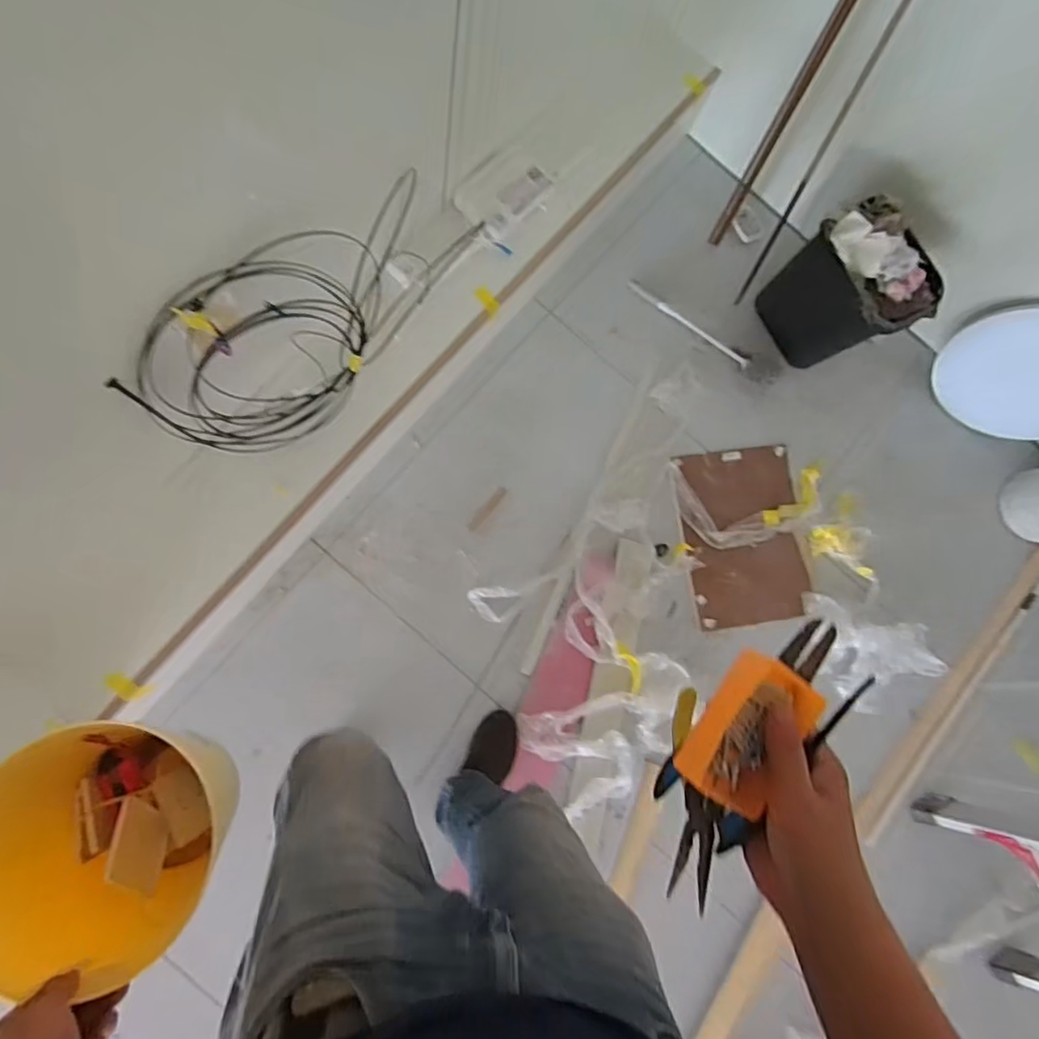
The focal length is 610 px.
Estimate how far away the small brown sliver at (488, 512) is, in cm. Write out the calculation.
Endpoints: (503, 487), (471, 532)
True size: about 12.8 cm
Apparent size = sqrt((503 - 471)^2 + (532 - 487)^2) = 55 px
Depth = focal length * true size / apparent size = 610 * 12.8 / 55 = 142.0 cm
